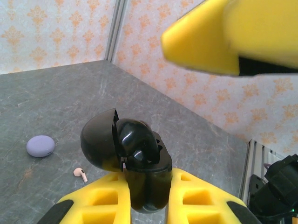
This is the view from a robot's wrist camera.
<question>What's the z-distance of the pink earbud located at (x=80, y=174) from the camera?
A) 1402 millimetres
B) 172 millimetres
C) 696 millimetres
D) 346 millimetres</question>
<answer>D</answer>
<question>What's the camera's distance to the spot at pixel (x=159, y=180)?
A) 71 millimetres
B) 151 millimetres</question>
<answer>A</answer>
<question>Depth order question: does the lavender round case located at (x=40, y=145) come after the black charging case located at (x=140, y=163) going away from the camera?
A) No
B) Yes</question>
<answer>B</answer>
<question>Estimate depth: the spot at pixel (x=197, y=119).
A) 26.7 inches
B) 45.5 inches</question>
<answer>A</answer>
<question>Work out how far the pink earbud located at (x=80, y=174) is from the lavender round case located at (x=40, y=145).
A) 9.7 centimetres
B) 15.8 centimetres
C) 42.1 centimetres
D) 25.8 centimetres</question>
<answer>A</answer>
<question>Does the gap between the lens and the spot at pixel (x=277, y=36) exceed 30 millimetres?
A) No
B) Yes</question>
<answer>B</answer>
